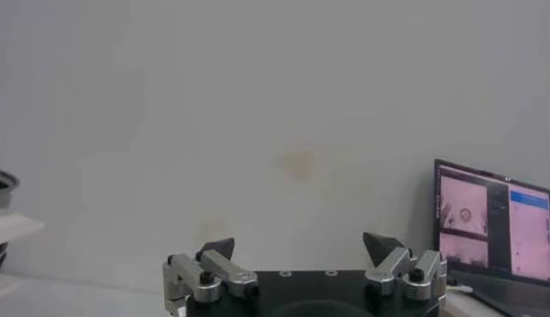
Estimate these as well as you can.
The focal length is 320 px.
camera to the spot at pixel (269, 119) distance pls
Maybe 680 mm.
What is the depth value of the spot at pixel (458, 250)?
677 mm from the camera.
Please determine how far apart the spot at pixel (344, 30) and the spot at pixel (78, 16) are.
That's roughly 536 mm.
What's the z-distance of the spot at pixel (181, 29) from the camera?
Close to 645 mm.
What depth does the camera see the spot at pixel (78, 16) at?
About 619 mm from the camera.
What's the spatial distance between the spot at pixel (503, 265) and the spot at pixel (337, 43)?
Around 631 mm.
